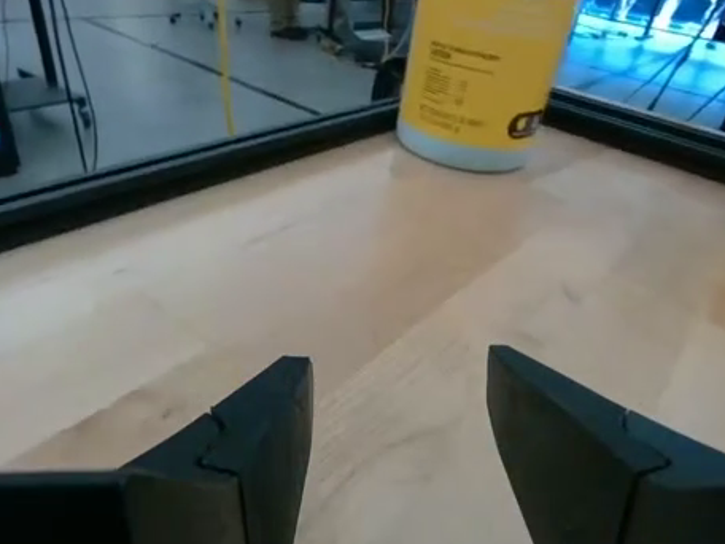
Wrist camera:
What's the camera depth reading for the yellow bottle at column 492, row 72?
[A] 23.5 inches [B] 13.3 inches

[B] 13.3 inches

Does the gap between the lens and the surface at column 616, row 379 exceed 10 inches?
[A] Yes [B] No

[B] No

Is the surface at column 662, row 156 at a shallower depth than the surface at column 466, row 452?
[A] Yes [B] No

[B] No

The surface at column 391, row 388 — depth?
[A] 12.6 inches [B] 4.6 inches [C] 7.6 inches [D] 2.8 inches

[C] 7.6 inches

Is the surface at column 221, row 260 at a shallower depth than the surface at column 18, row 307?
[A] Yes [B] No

[B] No

